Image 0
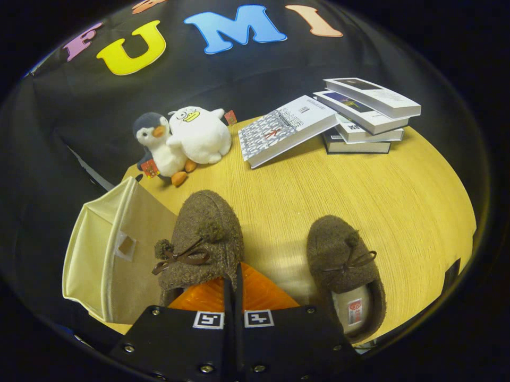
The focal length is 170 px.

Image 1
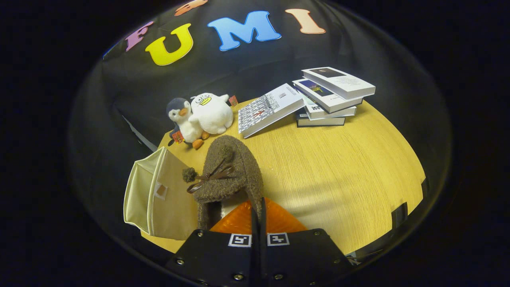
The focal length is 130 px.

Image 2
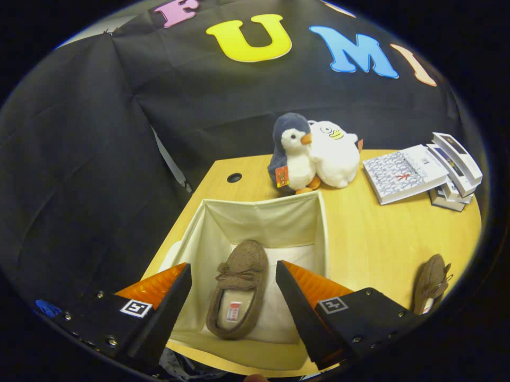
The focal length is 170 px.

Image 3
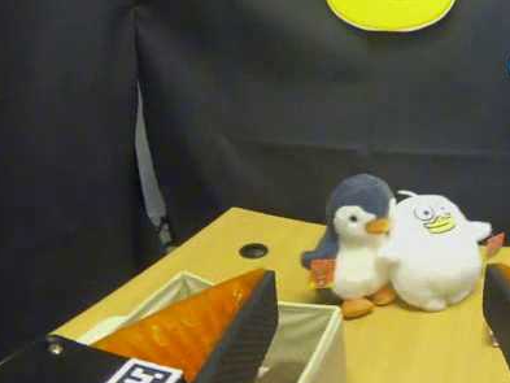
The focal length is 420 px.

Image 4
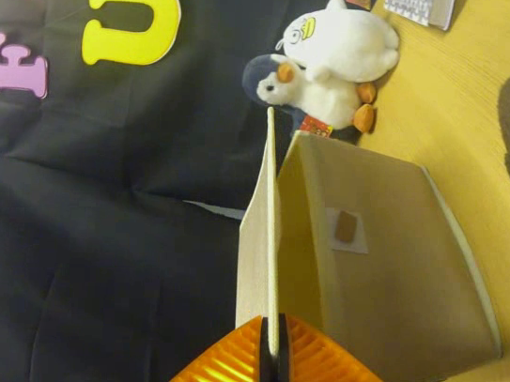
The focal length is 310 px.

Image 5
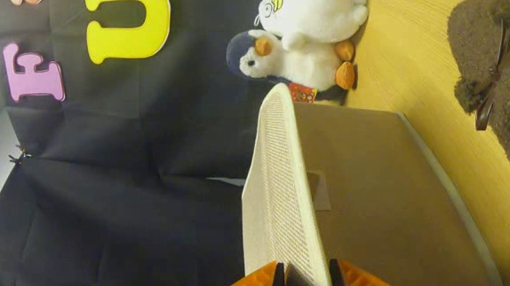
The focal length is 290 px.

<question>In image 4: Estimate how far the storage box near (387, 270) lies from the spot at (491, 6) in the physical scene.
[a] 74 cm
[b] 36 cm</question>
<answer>b</answer>
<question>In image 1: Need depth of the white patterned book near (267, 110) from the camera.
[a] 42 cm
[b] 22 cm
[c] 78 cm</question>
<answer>a</answer>
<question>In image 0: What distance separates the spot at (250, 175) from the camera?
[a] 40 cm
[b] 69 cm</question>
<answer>a</answer>
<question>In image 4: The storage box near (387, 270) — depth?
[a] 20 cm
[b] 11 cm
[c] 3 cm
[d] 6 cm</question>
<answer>a</answer>
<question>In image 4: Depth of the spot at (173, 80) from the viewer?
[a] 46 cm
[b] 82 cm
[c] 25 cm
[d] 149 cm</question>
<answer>b</answer>
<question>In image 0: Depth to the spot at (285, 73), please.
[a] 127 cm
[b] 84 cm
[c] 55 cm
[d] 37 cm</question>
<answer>c</answer>
